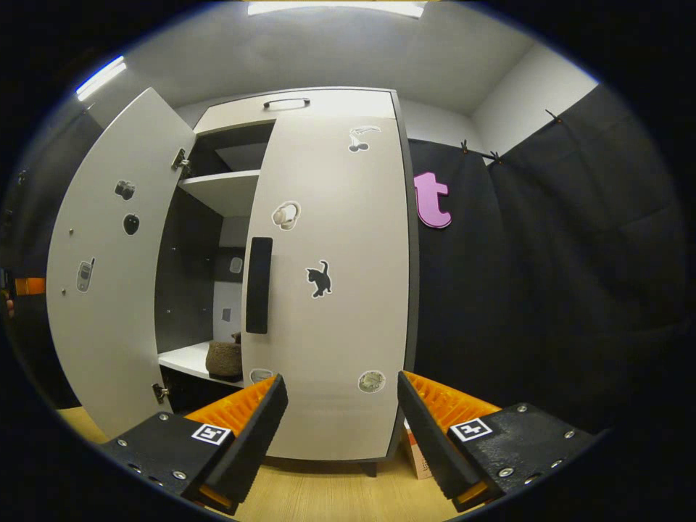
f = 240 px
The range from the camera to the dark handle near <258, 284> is 28 centimeters.
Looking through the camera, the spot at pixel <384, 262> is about 34 centimeters away.
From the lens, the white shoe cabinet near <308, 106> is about 43 centimeters away.
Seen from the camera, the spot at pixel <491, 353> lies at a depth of 74 centimeters.
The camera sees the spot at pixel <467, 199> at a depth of 89 centimeters.
